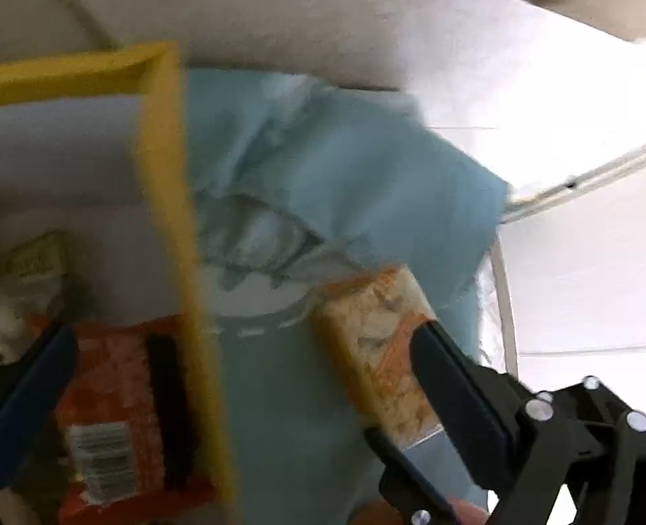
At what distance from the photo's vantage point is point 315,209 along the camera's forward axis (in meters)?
0.217

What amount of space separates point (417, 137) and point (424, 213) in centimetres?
4.4

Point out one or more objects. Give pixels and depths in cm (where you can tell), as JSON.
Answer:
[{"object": "pale tiled floor", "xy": [630, 250]}, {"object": "light blue cloth", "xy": [350, 183], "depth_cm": 21.8}, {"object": "orange-and-white snack packet", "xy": [383, 343], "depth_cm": 19.3}, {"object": "orange-red packet", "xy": [123, 423]}, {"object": "yellow box", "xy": [169, 197]}]

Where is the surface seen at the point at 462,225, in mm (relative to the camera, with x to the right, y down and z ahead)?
(89, -21, 249)

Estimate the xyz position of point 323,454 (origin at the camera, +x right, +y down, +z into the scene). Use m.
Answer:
(0.004, 0.104, 0.207)

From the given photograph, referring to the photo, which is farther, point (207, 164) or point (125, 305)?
point (207, 164)

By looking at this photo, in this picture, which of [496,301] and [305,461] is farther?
[496,301]

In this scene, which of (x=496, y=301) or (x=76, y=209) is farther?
(x=496, y=301)

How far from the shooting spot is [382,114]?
0.219 metres

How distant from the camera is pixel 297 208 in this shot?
215mm

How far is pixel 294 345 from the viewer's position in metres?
0.210

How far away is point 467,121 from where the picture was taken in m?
0.411

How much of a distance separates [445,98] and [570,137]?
34.8 centimetres

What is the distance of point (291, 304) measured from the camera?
0.696 ft

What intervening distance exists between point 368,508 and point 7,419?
0.203m

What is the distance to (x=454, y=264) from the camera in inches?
9.81

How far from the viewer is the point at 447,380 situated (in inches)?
3.78

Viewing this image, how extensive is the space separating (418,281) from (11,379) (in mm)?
211
